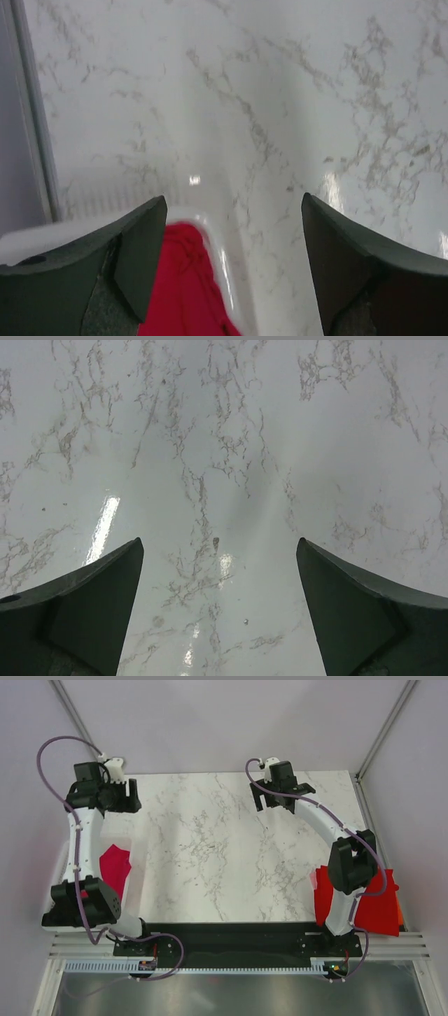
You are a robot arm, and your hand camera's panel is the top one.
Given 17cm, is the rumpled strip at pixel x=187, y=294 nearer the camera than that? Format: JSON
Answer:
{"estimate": false}
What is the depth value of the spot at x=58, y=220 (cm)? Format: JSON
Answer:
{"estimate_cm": 39.1}
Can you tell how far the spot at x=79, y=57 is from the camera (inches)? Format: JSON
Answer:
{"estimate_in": 15.0}
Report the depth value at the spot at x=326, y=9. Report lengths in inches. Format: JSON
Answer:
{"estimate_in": 14.9}
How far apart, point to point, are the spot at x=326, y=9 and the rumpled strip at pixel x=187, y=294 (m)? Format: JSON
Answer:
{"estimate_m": 0.388}
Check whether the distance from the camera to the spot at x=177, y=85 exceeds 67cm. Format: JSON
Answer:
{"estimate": false}
